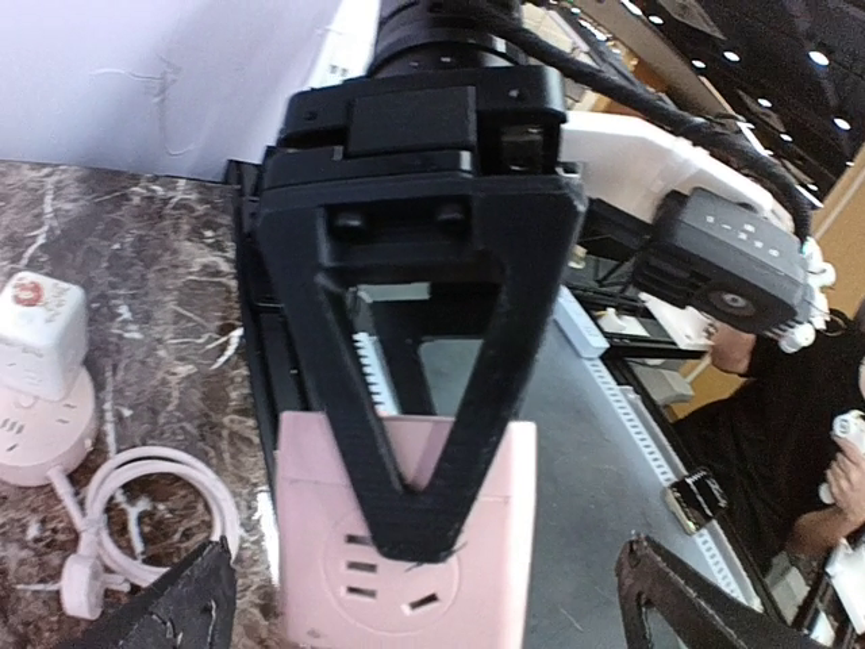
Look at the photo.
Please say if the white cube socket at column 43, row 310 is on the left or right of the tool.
To center on the white cube socket at column 43, row 310, the arm must translate left.
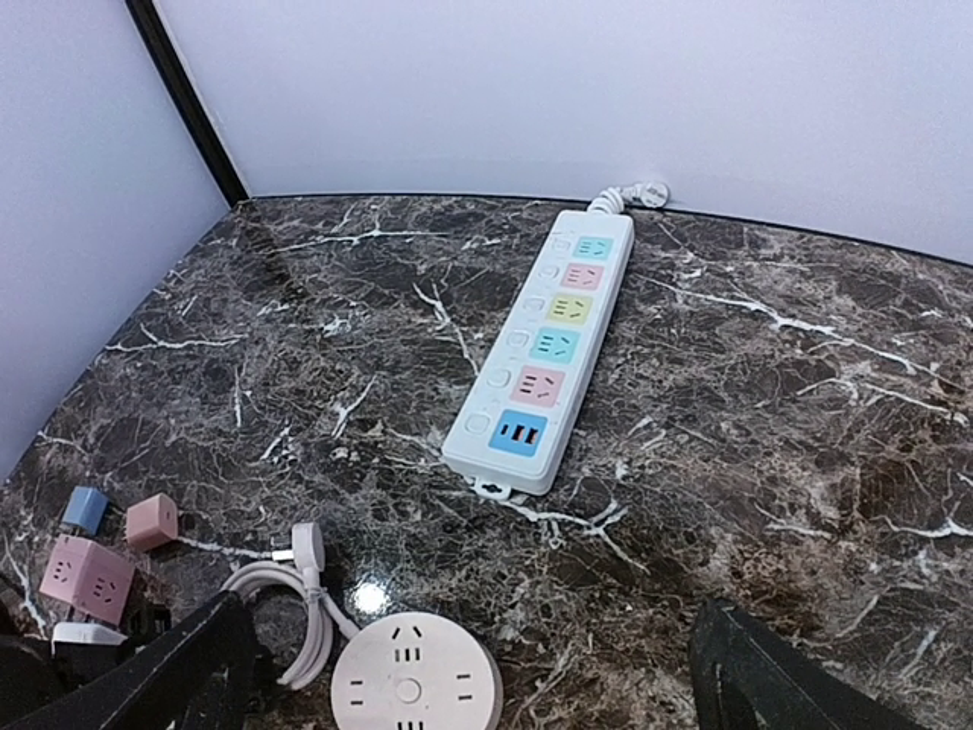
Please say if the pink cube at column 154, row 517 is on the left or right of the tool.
To center on the pink cube at column 154, row 517, the arm must translate left.
